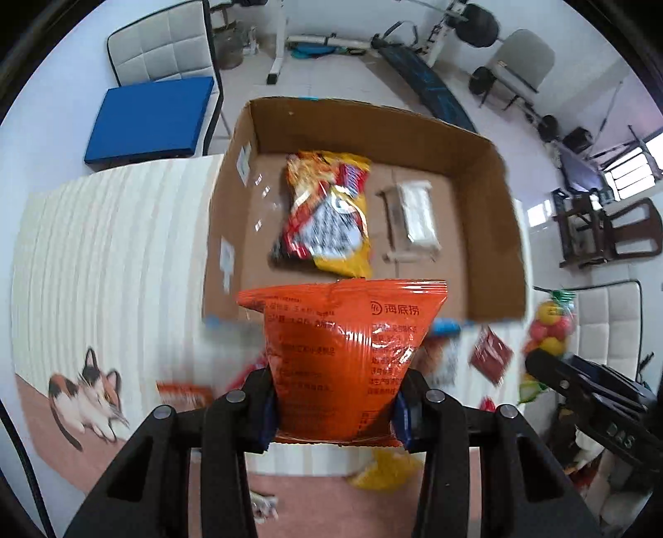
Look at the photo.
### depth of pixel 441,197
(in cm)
34.8 cm

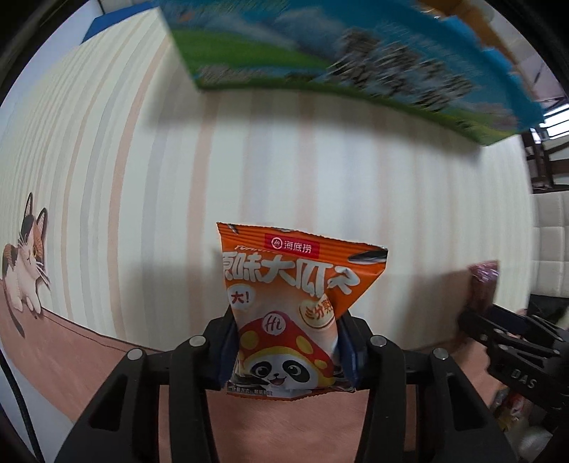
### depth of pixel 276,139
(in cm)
15.7 cm

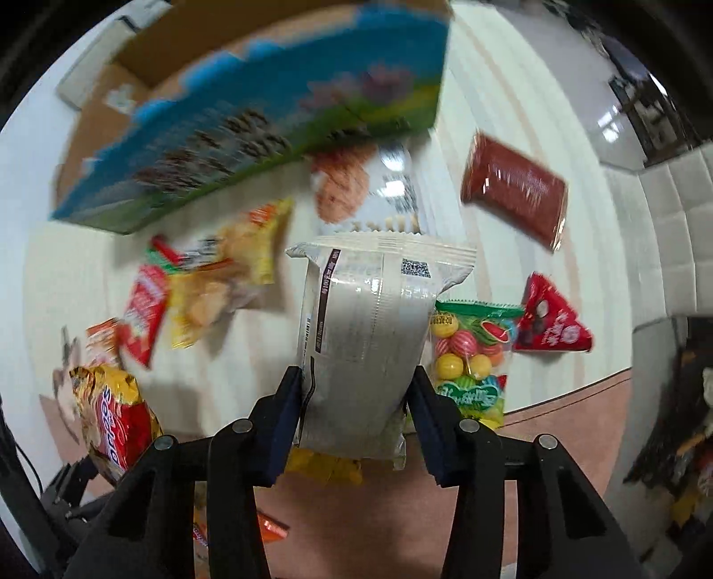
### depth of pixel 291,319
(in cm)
20.1 cm

